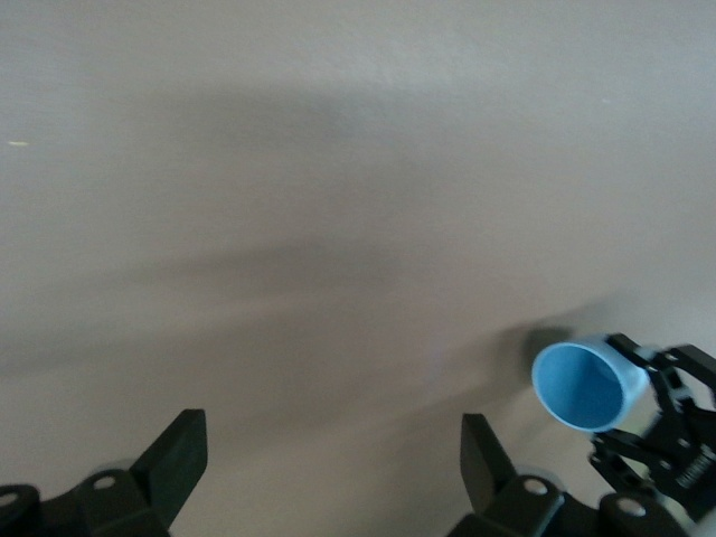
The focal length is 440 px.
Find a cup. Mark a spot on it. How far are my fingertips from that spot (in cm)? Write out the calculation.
Where the fingertips would meet: at (334, 437), depth ~ 16.4 cm
Cup: at (587, 385), depth ~ 44.7 cm
Ahead = object depth - fingertip depth = 44.7 - 16.4 = 28.3 cm
Right of the fingertips ~ 24.5 cm
Down from the fingertips ~ 5.4 cm
Total distance = sqrt(ahead**2 + right**2 + down**2) = sqrt(28.3**2 + 24.5**2 + 5.4**2) = 37.8 cm
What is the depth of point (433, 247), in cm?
34.9
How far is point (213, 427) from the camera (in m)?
0.311
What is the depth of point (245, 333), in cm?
29.9
